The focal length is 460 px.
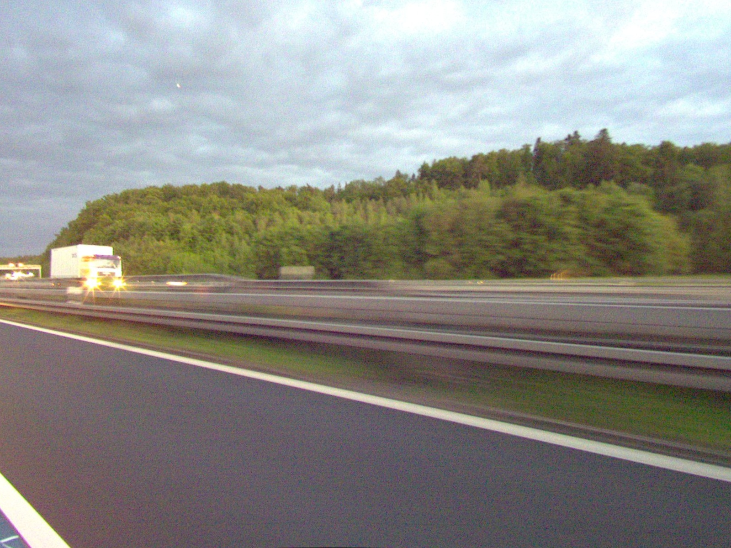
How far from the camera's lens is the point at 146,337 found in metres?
11.3

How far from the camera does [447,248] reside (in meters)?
75.9

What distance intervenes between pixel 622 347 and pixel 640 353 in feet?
0.52

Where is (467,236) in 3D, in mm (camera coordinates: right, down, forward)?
(16319, -5915, 74634)

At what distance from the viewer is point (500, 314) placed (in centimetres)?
571

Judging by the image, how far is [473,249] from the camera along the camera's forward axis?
74123mm

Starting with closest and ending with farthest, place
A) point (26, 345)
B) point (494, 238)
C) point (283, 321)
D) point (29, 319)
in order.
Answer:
point (283, 321), point (26, 345), point (29, 319), point (494, 238)

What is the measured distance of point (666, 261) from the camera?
81762mm

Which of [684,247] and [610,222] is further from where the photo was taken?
[684,247]

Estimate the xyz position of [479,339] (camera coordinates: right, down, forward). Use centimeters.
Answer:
(137, 77, 564)

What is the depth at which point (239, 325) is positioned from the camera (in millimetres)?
8650

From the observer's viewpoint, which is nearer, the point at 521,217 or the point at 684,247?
the point at 521,217

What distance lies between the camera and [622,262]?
73633 mm

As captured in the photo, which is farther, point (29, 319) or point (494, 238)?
point (494, 238)

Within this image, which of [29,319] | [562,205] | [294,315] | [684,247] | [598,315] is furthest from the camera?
[684,247]

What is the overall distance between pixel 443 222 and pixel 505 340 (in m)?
70.7

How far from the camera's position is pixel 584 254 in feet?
246

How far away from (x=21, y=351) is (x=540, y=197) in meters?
74.2

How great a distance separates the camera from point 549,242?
79.7 meters

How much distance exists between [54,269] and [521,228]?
62.7 m

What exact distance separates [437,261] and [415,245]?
19.9 feet

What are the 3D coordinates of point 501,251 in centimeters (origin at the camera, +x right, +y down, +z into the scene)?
(2134, -344, 7359)

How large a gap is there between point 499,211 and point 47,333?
238 feet
